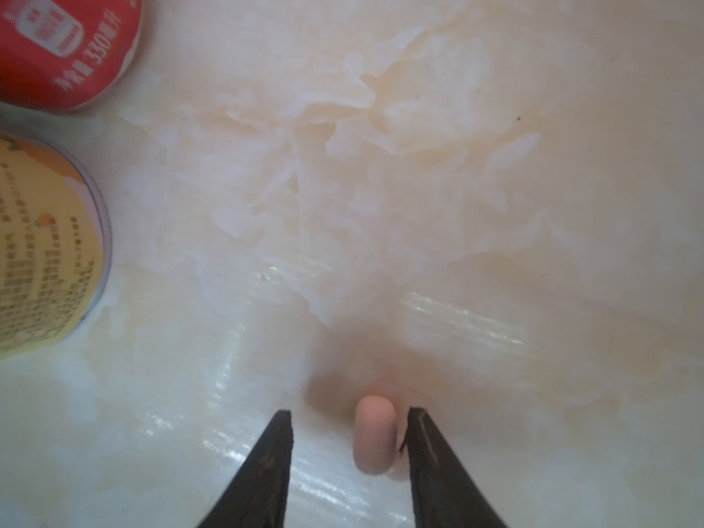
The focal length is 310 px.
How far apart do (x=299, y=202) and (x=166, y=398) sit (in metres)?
0.084

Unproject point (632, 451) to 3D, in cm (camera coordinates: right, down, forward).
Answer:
(9.5, 5.9, 10.8)

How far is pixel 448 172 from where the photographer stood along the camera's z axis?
0.105m

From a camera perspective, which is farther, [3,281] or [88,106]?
[88,106]

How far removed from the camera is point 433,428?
0.088 meters

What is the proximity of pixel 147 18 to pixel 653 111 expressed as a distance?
17.7 cm

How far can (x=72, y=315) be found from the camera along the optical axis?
0.337 feet

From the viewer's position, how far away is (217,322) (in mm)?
111

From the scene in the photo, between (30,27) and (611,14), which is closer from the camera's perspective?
(30,27)

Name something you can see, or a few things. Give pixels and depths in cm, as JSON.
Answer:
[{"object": "pink earbud", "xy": [375, 441], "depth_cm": 10.1}]

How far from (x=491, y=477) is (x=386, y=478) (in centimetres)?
3.6

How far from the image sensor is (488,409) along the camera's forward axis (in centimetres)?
10.9

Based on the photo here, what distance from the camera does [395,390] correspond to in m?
0.110

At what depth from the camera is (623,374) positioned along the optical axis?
0.107 meters

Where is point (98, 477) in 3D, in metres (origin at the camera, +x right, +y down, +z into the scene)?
(-0.095, 0.075, 0.116)

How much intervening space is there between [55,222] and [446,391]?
13.2 cm

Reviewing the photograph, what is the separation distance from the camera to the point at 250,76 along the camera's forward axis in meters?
0.106
